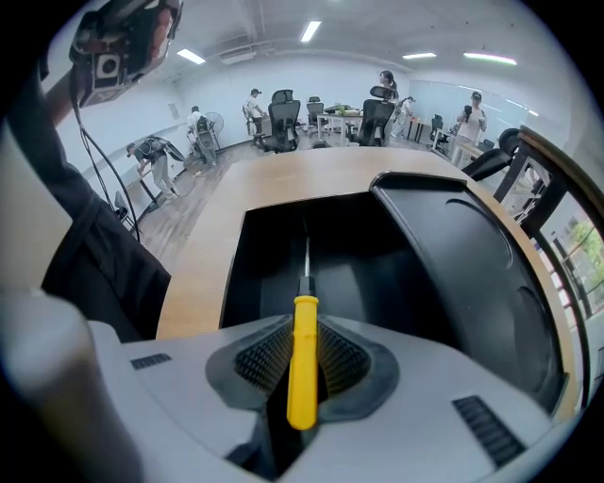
Estimate, in the real 3D scene, the distance from the screwdriver at (302,363) to the spot at (393,222). [cm] Just the number.
12.3

I'd like to know which is nearer the camera: the spot at (304,138) or the spot at (339,275).
spot at (339,275)

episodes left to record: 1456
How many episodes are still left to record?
1456 episodes

Tell me the distance from the viewpoint to the screwdriver at (302,363). [cm] Just the number.
8.5

The spot at (384,151) vs the spot at (204,213), which is nearer the lens?
spot at (204,213)

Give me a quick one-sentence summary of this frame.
A gripper holds a yellow screwdriver over a black bin on a wooden table, with several people and office chairs in the bright room behind.

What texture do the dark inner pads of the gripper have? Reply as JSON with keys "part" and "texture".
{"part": "gripper inner pads", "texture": "grid-like mesh"}

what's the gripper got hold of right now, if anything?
A yellow-handled screwdriver

